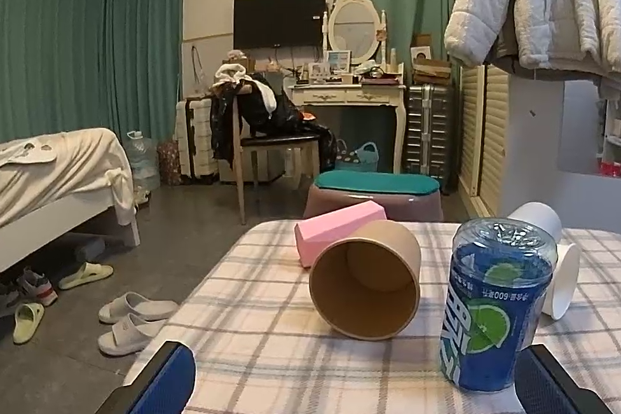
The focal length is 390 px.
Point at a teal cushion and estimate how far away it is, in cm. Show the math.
Position in the image: (337, 180)
Edges: (315, 179), (439, 186)
Apparent span = sqrt((439 - 315)^2 + (186 - 179)^2) = 124 px
Real span: about 31.2 cm
Depth = focal length * real span / apparent span = 390 * 31.2 / 124 = 98.1 cm
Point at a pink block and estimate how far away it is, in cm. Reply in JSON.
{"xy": [327, 228], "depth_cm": 41.9}
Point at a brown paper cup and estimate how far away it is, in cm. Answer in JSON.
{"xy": [362, 283], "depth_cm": 37.1}
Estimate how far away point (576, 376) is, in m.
0.25
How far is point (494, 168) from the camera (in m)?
1.64
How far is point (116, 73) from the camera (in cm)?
299.6
